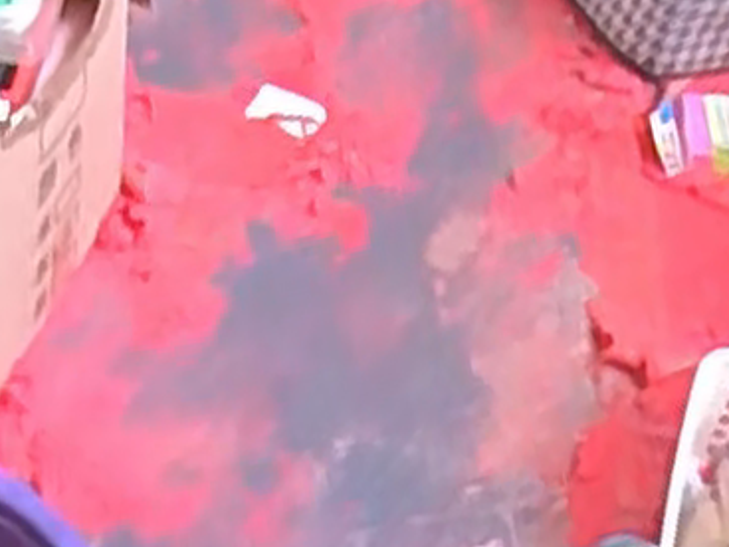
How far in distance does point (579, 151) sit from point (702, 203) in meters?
0.11

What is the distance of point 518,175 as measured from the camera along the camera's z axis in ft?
4.17

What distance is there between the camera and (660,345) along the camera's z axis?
1.16m

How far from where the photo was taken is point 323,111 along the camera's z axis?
4.226ft

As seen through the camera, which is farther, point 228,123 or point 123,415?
point 228,123

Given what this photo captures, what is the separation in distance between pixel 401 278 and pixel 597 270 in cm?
16.0

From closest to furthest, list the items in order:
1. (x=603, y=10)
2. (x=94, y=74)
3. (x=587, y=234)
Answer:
1. (x=94, y=74)
2. (x=587, y=234)
3. (x=603, y=10)

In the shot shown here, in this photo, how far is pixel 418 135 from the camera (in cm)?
130.4

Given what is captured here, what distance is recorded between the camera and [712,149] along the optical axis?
1310mm

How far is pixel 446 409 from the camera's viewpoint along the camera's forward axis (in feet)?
3.57

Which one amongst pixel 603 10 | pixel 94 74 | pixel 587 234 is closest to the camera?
pixel 94 74

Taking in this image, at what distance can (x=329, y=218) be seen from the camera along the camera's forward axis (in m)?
1.21

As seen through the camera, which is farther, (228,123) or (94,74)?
(228,123)

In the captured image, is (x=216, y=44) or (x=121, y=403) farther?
(x=216, y=44)

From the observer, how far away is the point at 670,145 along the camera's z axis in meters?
1.32

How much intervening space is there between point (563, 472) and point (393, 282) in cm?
20.0

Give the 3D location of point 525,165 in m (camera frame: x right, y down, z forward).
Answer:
(0.135, -0.092, 1.283)

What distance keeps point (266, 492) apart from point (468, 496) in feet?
0.45

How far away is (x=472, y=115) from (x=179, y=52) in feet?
0.88

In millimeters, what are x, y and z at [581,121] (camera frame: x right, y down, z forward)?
(188, -134, 1329)

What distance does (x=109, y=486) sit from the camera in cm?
101.4

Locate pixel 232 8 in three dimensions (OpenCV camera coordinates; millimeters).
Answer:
(-123, -246, 1373)

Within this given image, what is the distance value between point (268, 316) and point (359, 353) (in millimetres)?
73
